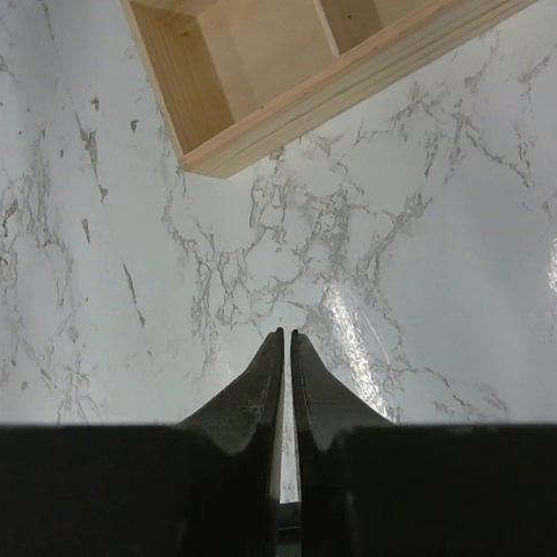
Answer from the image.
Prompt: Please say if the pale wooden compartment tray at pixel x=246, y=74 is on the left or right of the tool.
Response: That's left.

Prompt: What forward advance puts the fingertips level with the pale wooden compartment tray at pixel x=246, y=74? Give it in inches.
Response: 8.4 in.

